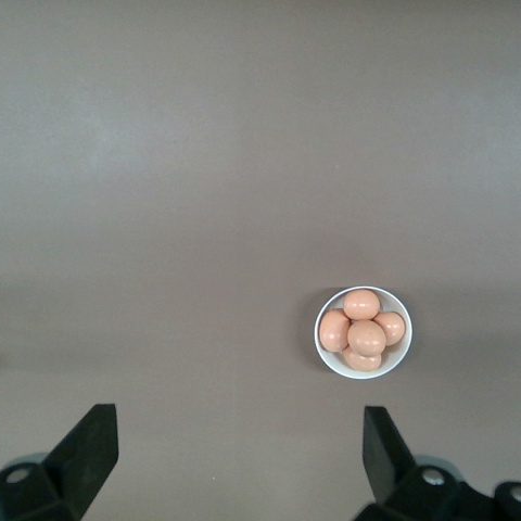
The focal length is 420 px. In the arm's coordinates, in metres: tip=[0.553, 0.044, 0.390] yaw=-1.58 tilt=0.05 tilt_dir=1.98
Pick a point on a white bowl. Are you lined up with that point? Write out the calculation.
White bowl: at (395, 352)
Going straight down, the gripper lands at: (273, 267)
Offset right in the image ≈ 0.152 m
Offset up in the image ≈ -0.101 m
Image right, in the arm's axes = (cos(yaw), sin(yaw)) = (cos(-1.58), sin(-1.58)) = (-0.009, -1.000)
Image up, in the arm's axes = (-sin(yaw), cos(yaw)) = (1.000, -0.009)
Move = offset right * image right + offset up * image up = 0.152 * (-0.009, -1.000) + (-0.101) * (1.000, -0.009) = (-0.102, -0.151) m
New position = tip + move = (0.553, 0.044) + (-0.102, -0.151) = (0.451, -0.107) m
Distance to move = sqrt((-0.102)^2 + (-0.151)^2) = 0.182 m
Lined up (within 0.02 m)? 0.182 >= 0.02, so no
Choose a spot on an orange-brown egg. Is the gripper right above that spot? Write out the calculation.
Orange-brown egg: at (361, 303)
Going straight down, the gripper lands at: (273, 267)
Offset right in the image ≈ 0.107 m
Offset up in the image ≈ -0.036 m
Image right, in the arm's axes = (cos(yaw), sin(yaw)) = (cos(-1.58), sin(-1.58)) = (-0.009, -1.000)
Image up, in the arm's axes = (-sin(yaw), cos(yaw)) = (1.000, -0.009)
Move = offset right * image right + offset up * image up = 0.107 * (-0.009, -1.000) + (-0.036) * (1.000, -0.009) = (-0.037, -0.107) m
New position = tip + move = (0.553, 0.044) + (-0.037, -0.107) = (0.516, -0.063) m
Distance to move = sqrt((-0.037)^2 + (-0.107)^2) = 0.113 m
Lined up (within 0.02 m)? 0.113 >= 0.02, so no
